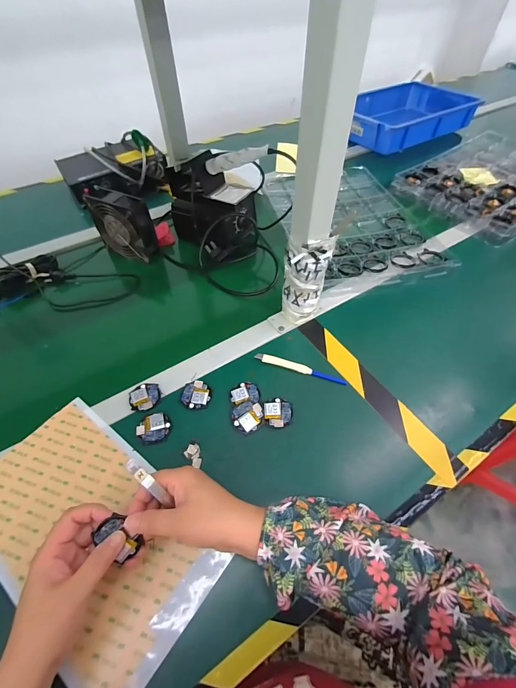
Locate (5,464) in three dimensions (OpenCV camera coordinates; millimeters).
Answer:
(-320, 152, 389)

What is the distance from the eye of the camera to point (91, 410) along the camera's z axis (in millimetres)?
433

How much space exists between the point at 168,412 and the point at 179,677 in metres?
0.261

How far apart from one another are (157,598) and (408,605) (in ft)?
0.784

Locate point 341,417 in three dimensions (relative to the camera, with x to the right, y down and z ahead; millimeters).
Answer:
(117, 104, 430)

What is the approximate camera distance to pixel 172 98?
1.972 feet

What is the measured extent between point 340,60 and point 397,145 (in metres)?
0.824

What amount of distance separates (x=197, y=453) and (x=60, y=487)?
0.167 meters

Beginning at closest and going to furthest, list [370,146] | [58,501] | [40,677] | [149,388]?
[40,677] < [58,501] < [149,388] < [370,146]

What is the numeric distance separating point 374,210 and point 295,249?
44.5cm

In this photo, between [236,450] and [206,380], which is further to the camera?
[206,380]

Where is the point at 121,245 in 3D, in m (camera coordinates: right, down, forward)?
(-0.282, -0.203, 0.633)

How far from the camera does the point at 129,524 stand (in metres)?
0.282

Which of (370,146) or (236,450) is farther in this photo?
(370,146)

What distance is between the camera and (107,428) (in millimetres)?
417

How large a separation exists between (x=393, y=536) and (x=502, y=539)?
1.088 meters

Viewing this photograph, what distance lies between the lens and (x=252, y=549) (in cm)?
27.7

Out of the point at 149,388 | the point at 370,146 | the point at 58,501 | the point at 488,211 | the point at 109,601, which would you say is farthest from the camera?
the point at 370,146

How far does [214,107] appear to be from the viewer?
97.3 cm

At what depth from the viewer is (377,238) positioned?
67.0cm

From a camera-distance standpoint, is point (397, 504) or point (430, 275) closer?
point (397, 504)

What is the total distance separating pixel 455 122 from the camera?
99.0cm

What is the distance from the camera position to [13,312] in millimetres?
592
